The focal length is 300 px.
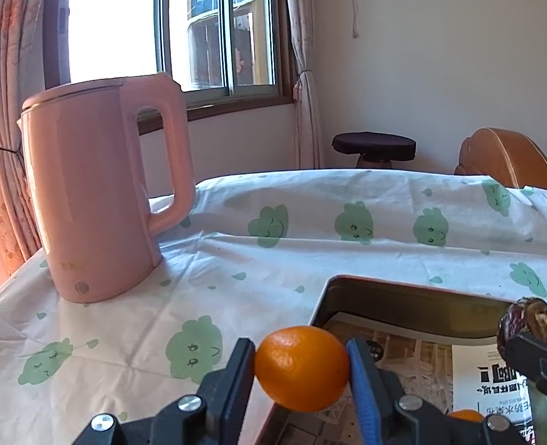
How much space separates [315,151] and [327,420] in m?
2.260

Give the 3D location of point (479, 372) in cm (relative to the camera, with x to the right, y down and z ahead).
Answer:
(14.0, 9.7, 14.8)

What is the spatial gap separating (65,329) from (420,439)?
299 millimetres

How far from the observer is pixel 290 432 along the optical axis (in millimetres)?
136

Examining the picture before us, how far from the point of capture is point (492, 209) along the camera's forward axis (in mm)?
312

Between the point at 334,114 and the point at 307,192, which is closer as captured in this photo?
the point at 307,192

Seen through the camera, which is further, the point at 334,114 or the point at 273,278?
the point at 334,114

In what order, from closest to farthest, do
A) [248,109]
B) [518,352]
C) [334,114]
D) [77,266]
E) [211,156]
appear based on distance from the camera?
[518,352], [77,266], [211,156], [248,109], [334,114]

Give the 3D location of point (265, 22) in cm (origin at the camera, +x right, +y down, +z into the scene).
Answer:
(-9.7, -151.7, 189.1)

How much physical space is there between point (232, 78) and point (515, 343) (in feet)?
6.051

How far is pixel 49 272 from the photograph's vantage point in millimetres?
292

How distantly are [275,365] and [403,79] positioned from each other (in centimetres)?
248.6

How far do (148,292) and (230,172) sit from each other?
1431 millimetres

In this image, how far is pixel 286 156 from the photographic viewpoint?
2.214 metres

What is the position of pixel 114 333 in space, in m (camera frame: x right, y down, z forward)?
(-0.139, 0.089, 0.219)

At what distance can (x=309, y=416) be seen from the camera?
0.145 metres

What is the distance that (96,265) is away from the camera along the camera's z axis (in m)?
0.258

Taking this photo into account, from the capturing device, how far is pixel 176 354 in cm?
19.7

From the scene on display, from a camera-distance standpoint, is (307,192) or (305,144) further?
(305,144)

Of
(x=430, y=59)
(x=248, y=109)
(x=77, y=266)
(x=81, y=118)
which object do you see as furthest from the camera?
(x=430, y=59)

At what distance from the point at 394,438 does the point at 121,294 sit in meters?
0.286

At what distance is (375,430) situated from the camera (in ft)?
0.201

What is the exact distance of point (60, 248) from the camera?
0.804ft
